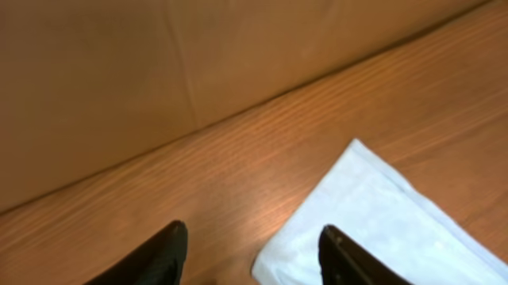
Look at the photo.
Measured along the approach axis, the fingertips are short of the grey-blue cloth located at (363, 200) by 0.19 metres.
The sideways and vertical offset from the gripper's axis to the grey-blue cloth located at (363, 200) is 0.14 metres right and 0.14 metres down.
